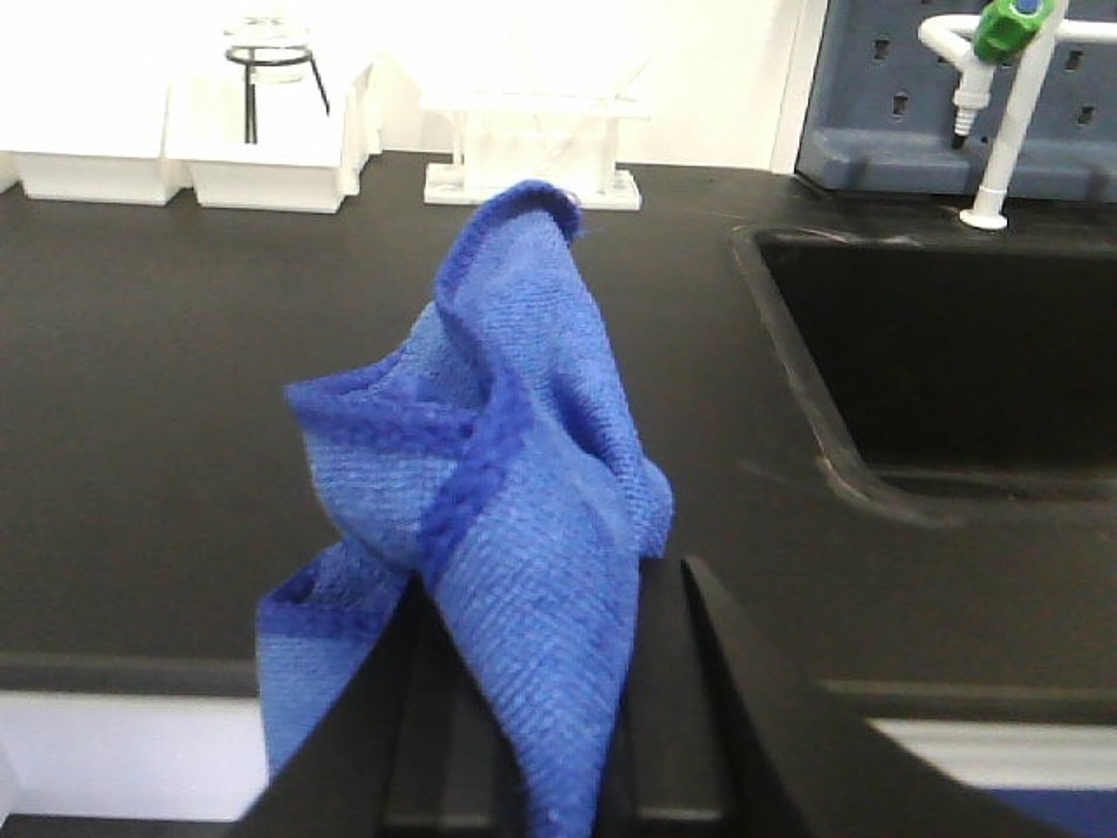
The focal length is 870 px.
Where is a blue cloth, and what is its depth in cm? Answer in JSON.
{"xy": [479, 463], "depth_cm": 10.2}
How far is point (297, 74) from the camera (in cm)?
83.3
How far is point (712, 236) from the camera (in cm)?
83.9
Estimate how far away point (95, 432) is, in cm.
52.4
